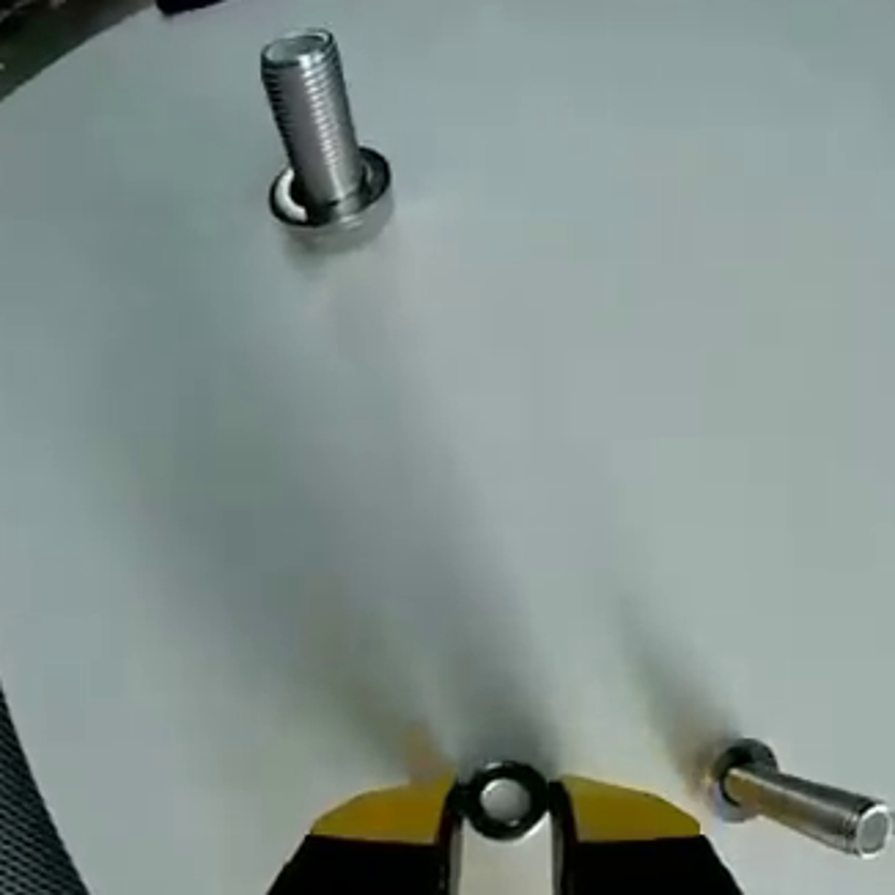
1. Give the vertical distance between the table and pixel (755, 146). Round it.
Roughly 0.00m
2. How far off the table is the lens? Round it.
Roughly 0.13m
